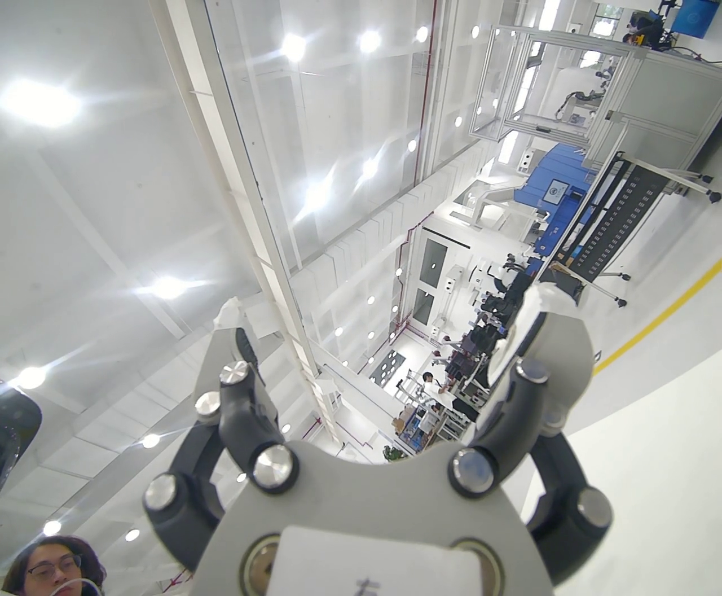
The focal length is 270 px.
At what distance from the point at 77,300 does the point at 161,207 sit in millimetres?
1162

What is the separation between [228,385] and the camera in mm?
94

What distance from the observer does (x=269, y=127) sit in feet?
9.509

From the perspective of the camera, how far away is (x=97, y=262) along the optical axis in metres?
2.288

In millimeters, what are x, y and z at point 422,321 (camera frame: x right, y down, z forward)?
(1653, 1171, 7791)

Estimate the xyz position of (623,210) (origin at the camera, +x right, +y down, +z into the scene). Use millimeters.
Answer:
(1826, -500, 1832)

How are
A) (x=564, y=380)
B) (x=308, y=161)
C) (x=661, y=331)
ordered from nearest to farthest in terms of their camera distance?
(x=564, y=380)
(x=661, y=331)
(x=308, y=161)

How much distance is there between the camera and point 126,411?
283.7cm

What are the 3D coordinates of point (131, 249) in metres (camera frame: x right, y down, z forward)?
(-2.281, -0.305, 2.465)

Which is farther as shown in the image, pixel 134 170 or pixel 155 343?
pixel 155 343

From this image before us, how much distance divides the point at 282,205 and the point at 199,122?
1.316 meters

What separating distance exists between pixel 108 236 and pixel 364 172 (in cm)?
344.8

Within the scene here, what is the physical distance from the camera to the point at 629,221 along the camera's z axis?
1838 mm

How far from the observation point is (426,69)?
14.212 feet

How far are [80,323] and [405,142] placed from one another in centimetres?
517.7

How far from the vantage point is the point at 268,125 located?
2884mm

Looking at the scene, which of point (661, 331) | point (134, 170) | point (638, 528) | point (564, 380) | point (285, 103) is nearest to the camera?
point (564, 380)

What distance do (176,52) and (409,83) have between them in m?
3.502

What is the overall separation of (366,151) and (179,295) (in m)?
3.341

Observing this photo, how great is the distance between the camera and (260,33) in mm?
2393

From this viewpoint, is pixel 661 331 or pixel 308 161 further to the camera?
pixel 308 161

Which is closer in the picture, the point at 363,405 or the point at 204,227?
the point at 204,227

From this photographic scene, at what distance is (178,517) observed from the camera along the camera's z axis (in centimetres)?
6.5
